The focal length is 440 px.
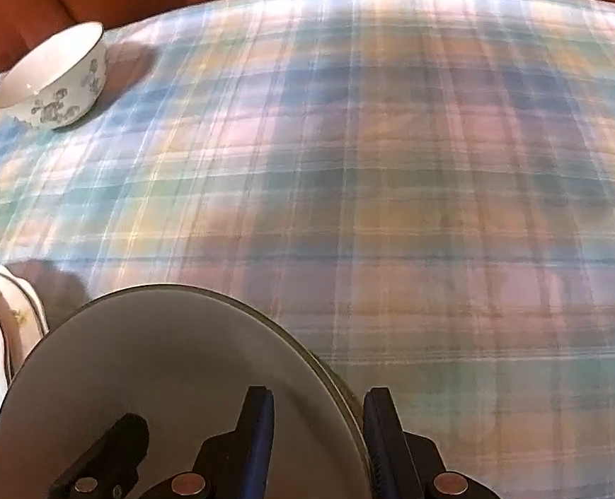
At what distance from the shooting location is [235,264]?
24.7 centimetres

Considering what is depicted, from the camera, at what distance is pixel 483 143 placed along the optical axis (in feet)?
0.886

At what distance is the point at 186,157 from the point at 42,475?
241mm

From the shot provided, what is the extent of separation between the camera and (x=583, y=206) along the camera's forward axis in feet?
0.762

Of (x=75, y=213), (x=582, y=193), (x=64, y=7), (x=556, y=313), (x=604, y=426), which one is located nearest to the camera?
(x=604, y=426)

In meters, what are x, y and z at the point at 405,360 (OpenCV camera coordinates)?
(0.047, 0.053, 0.202)

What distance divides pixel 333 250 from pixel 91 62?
26.3 cm

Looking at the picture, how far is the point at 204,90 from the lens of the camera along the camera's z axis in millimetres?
347

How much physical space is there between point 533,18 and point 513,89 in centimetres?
13.7

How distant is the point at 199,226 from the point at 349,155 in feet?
0.347

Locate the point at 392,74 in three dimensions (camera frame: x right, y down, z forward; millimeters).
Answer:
(66, -140, 322)

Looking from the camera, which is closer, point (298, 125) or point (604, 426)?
point (604, 426)

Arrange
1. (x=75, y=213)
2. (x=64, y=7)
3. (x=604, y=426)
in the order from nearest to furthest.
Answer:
(x=604, y=426) → (x=75, y=213) → (x=64, y=7)

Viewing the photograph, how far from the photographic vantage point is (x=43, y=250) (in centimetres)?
28.1

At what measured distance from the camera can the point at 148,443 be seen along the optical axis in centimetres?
12.8

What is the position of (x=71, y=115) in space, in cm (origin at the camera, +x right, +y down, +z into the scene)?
(-20.8, -12.3, 33.4)

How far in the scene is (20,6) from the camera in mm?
407

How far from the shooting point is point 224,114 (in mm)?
323

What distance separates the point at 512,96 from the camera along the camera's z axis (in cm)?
29.3

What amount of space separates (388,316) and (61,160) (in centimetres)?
30.6

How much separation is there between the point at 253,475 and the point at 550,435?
161 millimetres

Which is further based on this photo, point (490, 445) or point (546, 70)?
point (546, 70)

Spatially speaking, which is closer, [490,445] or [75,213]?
[490,445]
